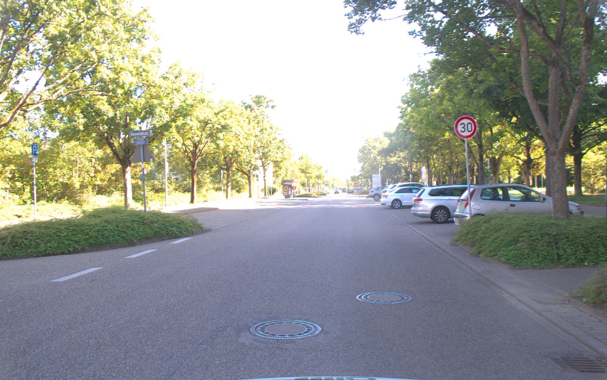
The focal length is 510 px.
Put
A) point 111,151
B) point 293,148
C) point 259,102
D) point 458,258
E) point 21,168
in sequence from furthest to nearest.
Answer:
point 293,148 > point 259,102 > point 111,151 > point 21,168 > point 458,258

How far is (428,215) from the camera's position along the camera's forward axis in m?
20.5

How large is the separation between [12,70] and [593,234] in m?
19.5

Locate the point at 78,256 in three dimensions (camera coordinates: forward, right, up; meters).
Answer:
(12.82, -5.78, -1.65)

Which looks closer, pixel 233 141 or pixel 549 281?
pixel 549 281

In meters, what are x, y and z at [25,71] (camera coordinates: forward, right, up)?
(19.07, -10.57, 4.11)

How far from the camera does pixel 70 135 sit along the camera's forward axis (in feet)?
81.5

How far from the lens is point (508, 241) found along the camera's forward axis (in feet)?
32.6

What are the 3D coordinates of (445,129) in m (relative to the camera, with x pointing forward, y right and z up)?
(37.15, 9.96, 4.00)

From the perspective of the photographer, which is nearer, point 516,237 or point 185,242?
point 516,237

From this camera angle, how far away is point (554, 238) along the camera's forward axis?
30.9 feet

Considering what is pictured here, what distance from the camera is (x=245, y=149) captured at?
4504cm

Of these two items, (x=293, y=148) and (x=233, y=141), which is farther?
(x=293, y=148)

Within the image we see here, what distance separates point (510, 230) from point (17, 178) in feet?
84.2

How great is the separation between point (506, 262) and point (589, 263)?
137 cm

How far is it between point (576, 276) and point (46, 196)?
1048 inches

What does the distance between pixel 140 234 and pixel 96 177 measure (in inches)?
859

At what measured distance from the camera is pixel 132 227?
50.6 ft

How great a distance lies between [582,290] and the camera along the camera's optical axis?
21.9ft

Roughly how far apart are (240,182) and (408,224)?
52.3 metres

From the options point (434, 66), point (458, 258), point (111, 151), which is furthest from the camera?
point (111, 151)

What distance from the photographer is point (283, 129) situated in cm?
7637

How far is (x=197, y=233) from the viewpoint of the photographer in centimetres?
1779
